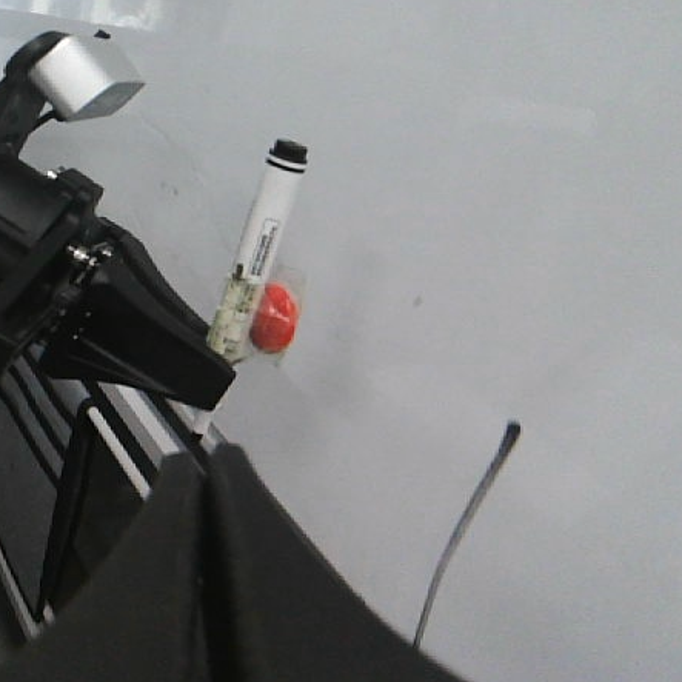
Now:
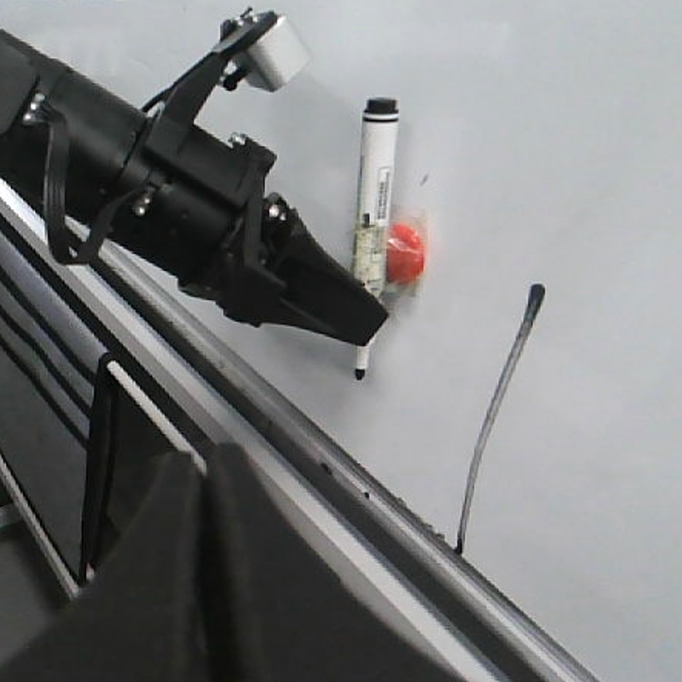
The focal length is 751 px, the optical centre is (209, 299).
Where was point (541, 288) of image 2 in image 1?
[516, 426]
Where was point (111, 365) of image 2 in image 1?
[91, 411]
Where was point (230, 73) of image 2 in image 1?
moved
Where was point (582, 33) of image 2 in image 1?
[577, 193]
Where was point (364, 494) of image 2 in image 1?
hidden
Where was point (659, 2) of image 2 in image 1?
[653, 180]
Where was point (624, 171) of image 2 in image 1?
[604, 331]
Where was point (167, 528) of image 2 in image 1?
on the gripper
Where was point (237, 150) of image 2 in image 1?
moved
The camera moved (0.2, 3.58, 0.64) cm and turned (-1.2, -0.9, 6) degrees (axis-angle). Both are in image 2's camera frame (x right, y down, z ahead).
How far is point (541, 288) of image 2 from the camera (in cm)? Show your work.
Same point in image 1: (516, 426)
Lens distortion: small
Without the rotation = (516, 426) rotated by (1.2, 0.9, -6) degrees = (540, 377)
Parallax in y = 377 - 288 = 89 px
Pixels from centre = 377 - 299 = 78 px
Depth = (focal length * move down - pixels from centre * move ahead) / parallax = (751 * 3.58 - 78 * 0.64) / 89 = (2688.58 - 49.92) / 89 = 2638.66 / 89 = 29.6 cm
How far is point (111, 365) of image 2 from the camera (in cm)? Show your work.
Same point in image 1: (91, 411)
Lens distortion: small
Without the rotation = (91, 411) rotated by (1.2, 0.9, -6) degrees = (115, 406)
Parallax in y = 406 - 365 = 41 px
Pixels from centre = 406 - 299 = 107 px
Depth = (focal length * move down - pixels from centre * move ahead) / parallax = (751 * 3.58 - 107 * 0.64) / 41 = (2688.58 - 68.48) / 41 = 2620.1 / 41 = 63.9 cm
